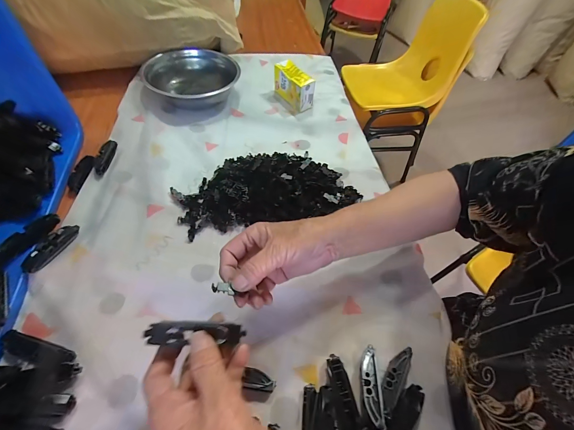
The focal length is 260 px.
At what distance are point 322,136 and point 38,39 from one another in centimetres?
59.2

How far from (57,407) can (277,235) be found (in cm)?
28.3

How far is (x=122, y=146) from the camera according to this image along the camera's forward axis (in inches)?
19.32

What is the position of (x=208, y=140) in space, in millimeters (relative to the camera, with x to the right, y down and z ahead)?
(-158, -151, 522)

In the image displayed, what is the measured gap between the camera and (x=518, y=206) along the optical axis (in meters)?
0.253

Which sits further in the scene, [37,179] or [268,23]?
[268,23]

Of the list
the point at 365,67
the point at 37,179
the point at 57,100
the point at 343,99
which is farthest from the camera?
the point at 365,67

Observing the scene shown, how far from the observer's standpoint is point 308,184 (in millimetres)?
436

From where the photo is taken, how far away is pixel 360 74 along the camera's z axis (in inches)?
41.81

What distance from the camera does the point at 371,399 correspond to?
0.273 meters

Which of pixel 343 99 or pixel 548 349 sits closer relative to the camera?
pixel 548 349

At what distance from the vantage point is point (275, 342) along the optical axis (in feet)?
1.044

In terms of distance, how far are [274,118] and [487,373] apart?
0.527 metres

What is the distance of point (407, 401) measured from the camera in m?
0.288

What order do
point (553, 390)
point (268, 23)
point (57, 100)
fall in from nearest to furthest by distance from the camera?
point (553, 390) → point (57, 100) → point (268, 23)

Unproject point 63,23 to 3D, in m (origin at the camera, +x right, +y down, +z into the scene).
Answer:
(-0.426, -0.367, 0.496)

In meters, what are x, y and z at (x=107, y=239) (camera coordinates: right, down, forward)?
(-0.257, 0.035, 0.371)

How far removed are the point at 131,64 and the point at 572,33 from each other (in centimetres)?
245.2

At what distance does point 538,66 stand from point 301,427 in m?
2.508

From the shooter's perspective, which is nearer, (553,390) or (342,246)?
(553,390)

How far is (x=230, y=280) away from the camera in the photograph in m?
0.253

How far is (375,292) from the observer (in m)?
0.356

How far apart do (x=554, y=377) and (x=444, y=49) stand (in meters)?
1.116
